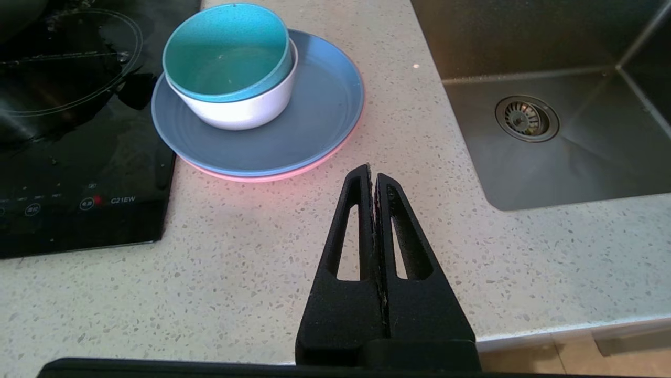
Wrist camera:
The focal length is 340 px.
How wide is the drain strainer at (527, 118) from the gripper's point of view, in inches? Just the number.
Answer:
4.4
